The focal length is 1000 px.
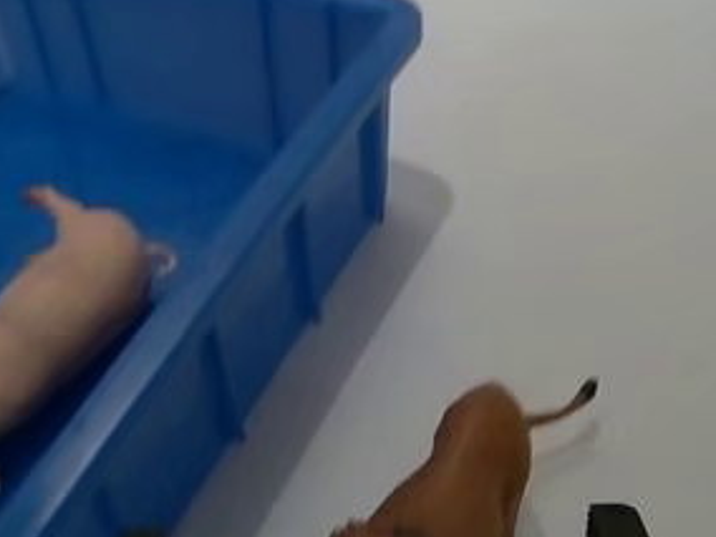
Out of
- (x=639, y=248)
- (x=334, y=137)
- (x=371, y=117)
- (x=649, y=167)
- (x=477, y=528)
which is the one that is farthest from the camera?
(x=649, y=167)

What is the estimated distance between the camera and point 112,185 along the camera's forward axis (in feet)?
1.12

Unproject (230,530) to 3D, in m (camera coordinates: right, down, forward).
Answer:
(-0.033, 0.069, 0.258)

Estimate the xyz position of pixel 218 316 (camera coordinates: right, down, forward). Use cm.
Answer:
(-3.2, 1.1, 22.4)

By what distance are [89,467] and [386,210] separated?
17.0 cm

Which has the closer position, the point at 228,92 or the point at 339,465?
the point at 339,465

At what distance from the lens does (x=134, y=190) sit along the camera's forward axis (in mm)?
342

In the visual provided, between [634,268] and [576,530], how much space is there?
0.10 meters

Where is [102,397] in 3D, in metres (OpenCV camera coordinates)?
(-0.052, 0.026, 0.200)

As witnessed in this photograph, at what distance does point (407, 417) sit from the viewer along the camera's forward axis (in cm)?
28.1

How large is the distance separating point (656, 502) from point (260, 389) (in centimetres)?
11.2

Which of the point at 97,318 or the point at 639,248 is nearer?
the point at 97,318

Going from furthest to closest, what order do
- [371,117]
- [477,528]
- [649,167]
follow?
[649,167] > [371,117] > [477,528]

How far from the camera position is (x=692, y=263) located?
12.59 inches

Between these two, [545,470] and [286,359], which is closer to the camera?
[545,470]

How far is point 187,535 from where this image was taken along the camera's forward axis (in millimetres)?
257

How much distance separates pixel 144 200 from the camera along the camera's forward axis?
338 mm

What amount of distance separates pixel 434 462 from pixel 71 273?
120 mm

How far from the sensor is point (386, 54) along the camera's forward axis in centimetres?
27.8

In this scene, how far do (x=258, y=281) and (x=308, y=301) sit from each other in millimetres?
42

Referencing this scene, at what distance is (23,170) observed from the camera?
0.35 metres

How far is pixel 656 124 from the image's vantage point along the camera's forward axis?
0.37 metres

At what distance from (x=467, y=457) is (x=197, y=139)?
188mm
